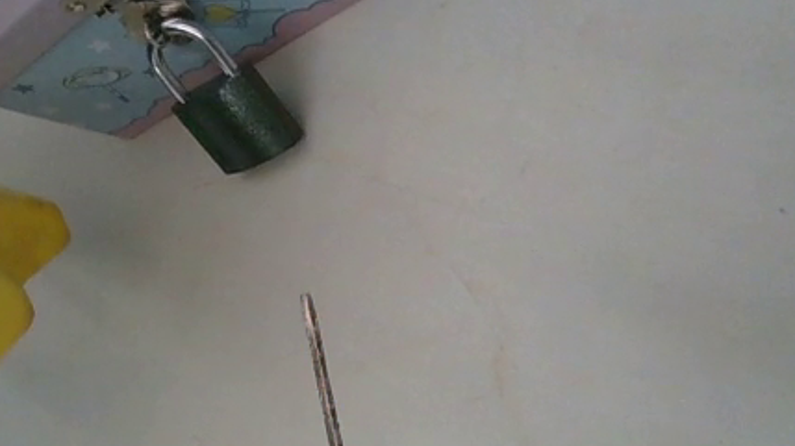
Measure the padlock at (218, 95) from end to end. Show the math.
Actual size ≈ 5.0 cm
Opposite edges: (158, 25), (272, 158)
Apparent size = √((272 − 158)² + (158 − 25)²) = 175 px
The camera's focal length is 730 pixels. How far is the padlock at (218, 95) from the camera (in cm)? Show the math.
Distance from the camera = focal length × actual size ÷ apparent size = 730 × 5.0 ÷ 175 = 20.9 cm
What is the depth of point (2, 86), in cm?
22.6
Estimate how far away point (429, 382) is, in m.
0.195
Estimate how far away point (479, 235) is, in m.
0.188
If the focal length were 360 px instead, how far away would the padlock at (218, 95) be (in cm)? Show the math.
Distance from the camera = focal length × actual size ÷ apparent size = 360 × 5.0 ÷ 175 = 10.3 cm
